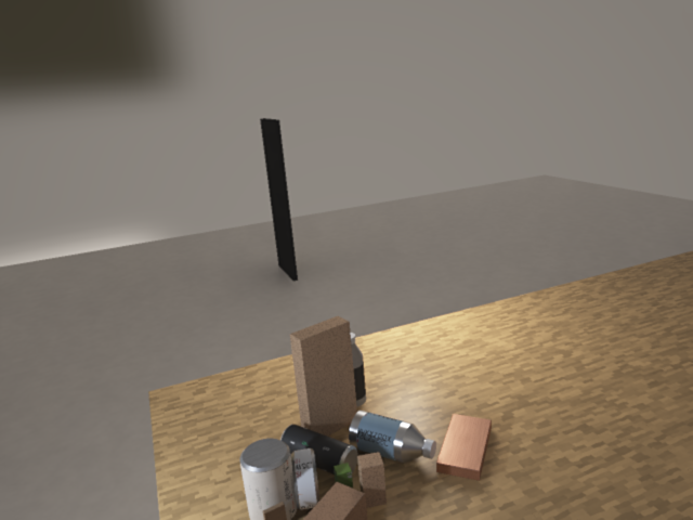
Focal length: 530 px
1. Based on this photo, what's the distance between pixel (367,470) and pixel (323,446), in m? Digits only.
0.114
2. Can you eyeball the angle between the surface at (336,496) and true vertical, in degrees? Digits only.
90
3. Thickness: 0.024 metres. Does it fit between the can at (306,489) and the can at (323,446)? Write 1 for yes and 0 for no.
0
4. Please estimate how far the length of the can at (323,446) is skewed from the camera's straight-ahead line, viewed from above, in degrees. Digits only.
54
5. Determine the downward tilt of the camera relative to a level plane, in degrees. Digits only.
18
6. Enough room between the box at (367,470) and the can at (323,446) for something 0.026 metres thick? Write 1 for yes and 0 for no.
1
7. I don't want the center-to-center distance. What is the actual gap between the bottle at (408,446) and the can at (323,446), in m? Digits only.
0.015
